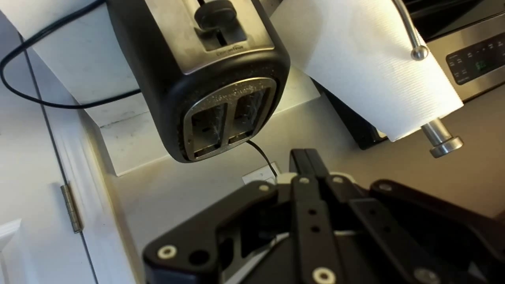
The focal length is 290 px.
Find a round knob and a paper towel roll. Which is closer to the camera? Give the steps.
Round knob: pixel (216, 13), depth: about 24.0 cm
Paper towel roll: pixel (344, 38), depth: about 39.4 cm
Compare the depths: 24.0 < 39.4
Closer to the camera: round knob
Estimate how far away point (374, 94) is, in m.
0.391
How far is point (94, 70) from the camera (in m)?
0.438
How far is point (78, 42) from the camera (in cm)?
38.1
